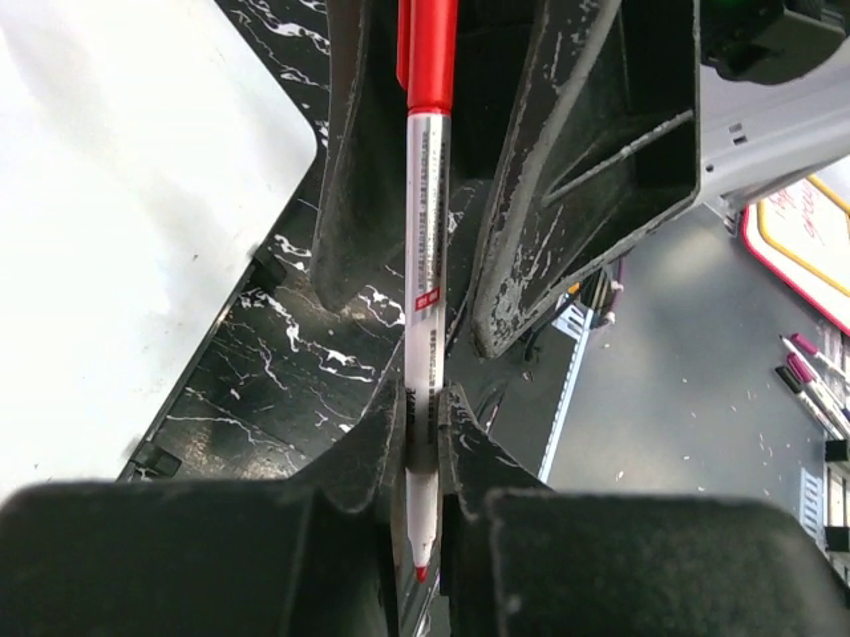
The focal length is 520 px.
Q: Will moving the gripper forward by 4 inches overshoot the marker at 426,20 at the fingertips? Write 1 for yes and 0 for no.
A: 1
Q: With a reach of 6 inches from the fingertips, would the gripper be unable to touch the whiteboard at 157,151 without moving the arm? Write 1 for yes and 0 for no.
A: 1
Q: Compared with the whiteboard at 157,151, which side is the marker at 426,20 on in the image, left or right?
A: right
